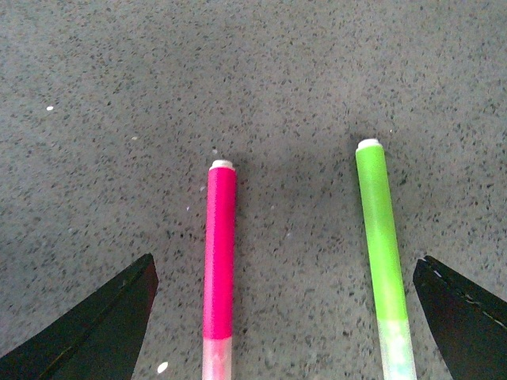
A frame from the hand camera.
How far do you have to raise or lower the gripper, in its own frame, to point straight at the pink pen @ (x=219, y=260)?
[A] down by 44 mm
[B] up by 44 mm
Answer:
A
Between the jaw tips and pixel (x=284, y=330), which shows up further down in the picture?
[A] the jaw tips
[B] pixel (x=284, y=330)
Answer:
B
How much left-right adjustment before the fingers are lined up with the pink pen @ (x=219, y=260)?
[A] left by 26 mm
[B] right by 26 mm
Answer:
A
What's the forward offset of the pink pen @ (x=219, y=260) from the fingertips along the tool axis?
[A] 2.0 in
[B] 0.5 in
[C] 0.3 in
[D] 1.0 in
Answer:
A
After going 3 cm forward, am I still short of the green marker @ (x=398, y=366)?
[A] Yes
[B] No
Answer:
B
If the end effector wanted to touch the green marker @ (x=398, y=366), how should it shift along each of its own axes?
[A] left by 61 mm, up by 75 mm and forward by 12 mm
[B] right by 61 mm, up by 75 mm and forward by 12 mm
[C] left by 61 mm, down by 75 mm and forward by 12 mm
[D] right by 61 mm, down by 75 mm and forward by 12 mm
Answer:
D
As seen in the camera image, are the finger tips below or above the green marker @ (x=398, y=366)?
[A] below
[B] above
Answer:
B
